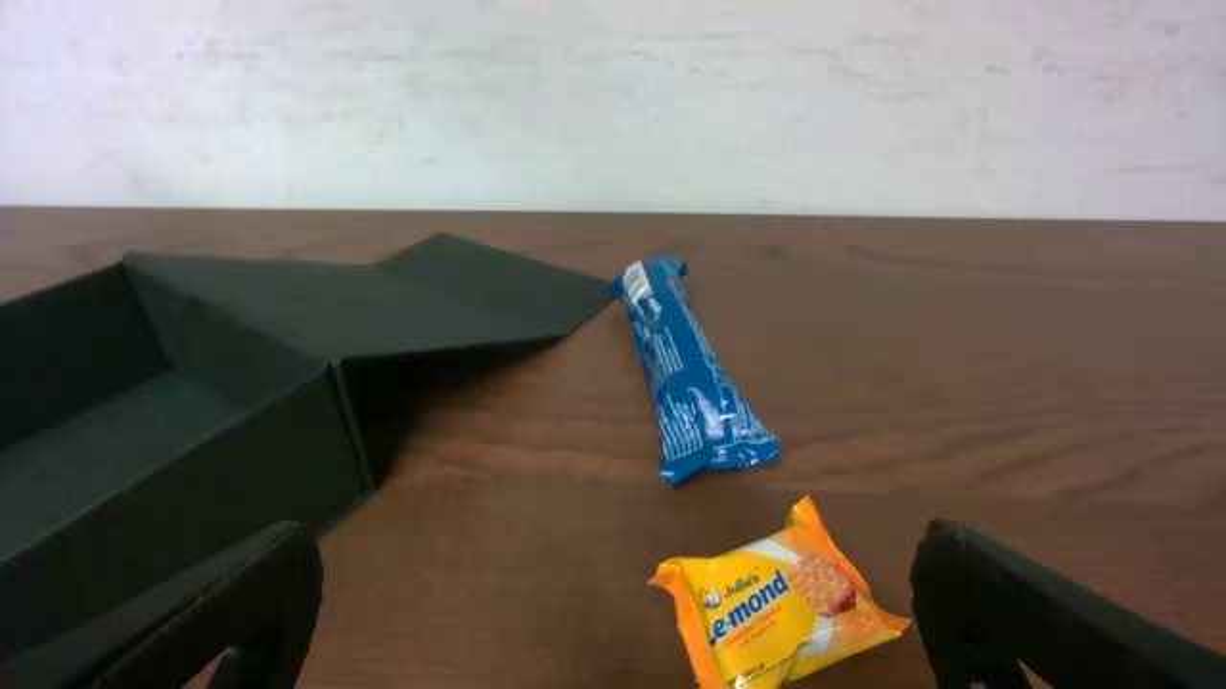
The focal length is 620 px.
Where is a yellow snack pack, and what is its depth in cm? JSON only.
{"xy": [780, 613], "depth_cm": 23.1}
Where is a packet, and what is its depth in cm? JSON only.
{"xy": [713, 433], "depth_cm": 30.0}
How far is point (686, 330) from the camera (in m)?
0.353
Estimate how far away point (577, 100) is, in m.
0.563
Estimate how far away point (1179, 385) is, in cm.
37.2
